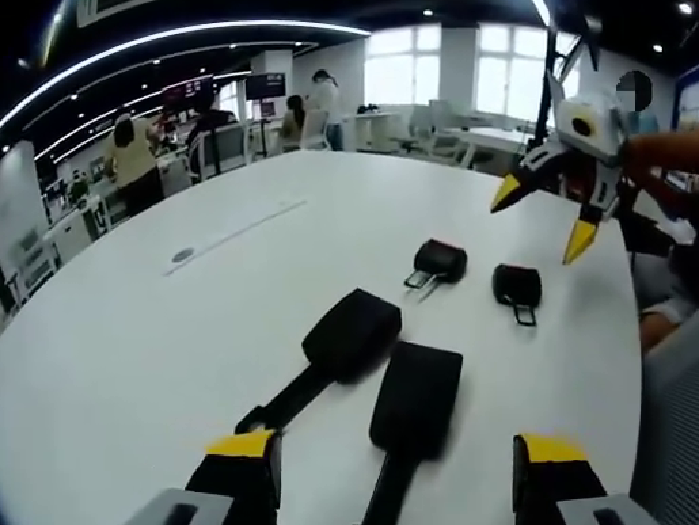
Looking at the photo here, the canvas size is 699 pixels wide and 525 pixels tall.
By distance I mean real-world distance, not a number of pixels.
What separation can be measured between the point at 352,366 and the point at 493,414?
11.0cm

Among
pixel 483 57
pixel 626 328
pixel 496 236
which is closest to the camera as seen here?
pixel 626 328

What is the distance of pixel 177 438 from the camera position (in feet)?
0.54

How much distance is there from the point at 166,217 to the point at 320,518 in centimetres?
70.3

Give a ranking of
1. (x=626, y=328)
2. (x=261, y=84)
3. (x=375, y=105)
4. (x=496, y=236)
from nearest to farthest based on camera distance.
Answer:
(x=626, y=328) < (x=496, y=236) < (x=261, y=84) < (x=375, y=105)

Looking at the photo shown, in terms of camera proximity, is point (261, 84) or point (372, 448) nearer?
point (372, 448)

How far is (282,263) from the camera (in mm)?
356

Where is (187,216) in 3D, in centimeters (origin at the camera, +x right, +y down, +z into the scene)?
(-36.7, -11.2, 57.2)

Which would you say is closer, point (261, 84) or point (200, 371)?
point (200, 371)

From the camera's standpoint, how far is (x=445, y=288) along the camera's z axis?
11.34 inches

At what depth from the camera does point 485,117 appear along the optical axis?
3.45m

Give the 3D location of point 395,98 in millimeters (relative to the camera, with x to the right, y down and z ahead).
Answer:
(674, -2835, 4304)

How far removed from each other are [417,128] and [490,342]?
3.70 m

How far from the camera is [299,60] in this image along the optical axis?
5026 mm

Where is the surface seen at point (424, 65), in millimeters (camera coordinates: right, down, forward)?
(1045, -3249, 3763)

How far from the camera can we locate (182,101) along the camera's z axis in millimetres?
2085

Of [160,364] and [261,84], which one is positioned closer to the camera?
[160,364]

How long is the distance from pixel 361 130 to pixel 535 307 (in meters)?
4.11

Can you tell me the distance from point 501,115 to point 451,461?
444.0cm

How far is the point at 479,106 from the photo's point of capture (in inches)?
138.83

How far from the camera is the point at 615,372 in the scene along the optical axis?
163 millimetres

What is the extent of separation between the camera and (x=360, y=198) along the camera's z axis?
52.5 cm

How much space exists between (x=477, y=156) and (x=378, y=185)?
202.1cm
